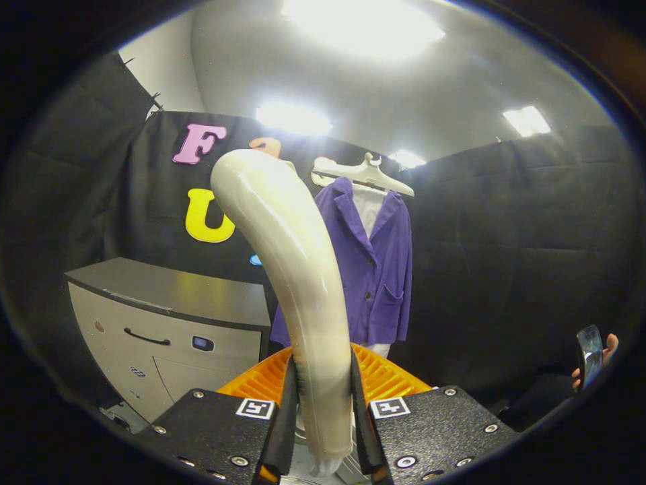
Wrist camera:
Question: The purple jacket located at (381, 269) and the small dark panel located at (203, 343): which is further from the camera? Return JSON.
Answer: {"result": "purple jacket"}

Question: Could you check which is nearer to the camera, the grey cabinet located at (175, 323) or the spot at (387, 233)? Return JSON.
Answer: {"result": "grey cabinet located at (175, 323)"}

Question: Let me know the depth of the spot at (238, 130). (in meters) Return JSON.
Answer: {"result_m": 1.07}

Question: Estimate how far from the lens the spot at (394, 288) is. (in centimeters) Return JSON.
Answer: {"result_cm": 65}

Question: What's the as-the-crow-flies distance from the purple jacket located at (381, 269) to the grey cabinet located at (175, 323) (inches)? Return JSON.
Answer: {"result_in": 22}

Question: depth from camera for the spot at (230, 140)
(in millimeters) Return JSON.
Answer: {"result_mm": 1043}

